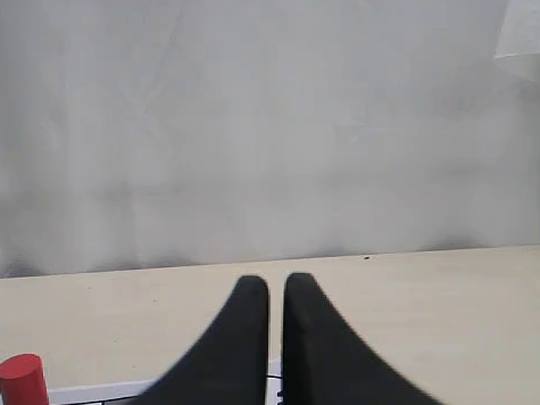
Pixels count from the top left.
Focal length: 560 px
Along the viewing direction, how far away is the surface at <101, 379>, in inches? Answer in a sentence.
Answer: The depth of the surface at <101, 379> is 20.8 inches.
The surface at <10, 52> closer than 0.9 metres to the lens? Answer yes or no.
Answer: Yes.
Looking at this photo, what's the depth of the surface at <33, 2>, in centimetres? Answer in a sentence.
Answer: The surface at <33, 2> appears at a camera distance of 61.2 centimetres.
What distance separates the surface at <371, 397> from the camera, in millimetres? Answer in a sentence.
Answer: The distance between the lens and the surface at <371, 397> is 71 millimetres.
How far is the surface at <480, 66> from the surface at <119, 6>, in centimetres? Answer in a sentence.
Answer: The actual distance between the surface at <480, 66> and the surface at <119, 6> is close to 42.3 centimetres.
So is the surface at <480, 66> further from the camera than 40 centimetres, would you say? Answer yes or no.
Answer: Yes.
